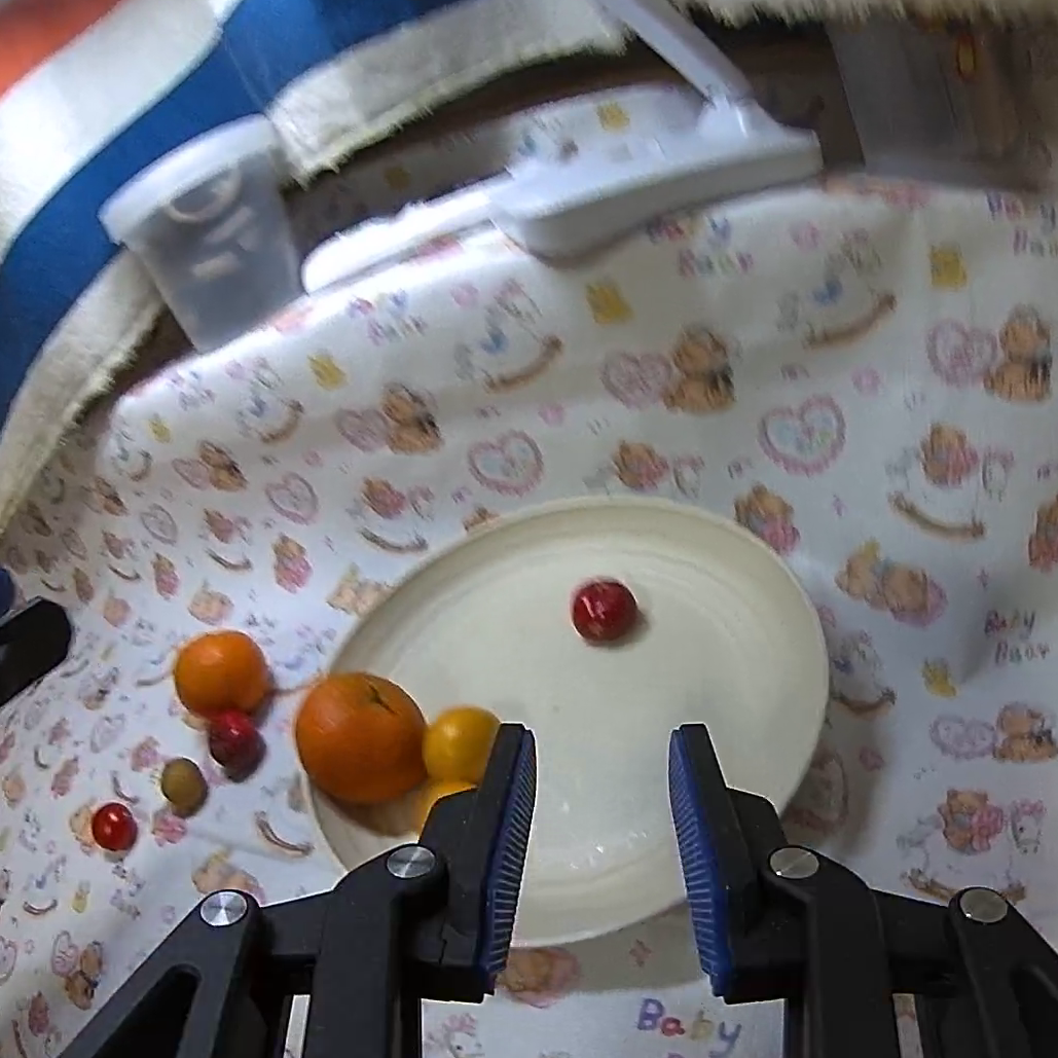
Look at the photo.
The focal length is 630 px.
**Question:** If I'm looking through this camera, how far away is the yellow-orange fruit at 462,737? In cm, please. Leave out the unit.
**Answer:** 19.9

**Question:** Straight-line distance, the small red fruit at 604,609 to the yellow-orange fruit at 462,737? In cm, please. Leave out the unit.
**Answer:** 7.5

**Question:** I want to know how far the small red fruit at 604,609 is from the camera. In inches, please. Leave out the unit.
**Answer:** 9.5

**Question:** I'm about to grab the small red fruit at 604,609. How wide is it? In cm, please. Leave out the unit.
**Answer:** 2.6

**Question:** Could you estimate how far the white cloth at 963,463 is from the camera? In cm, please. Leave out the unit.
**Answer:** 21.3

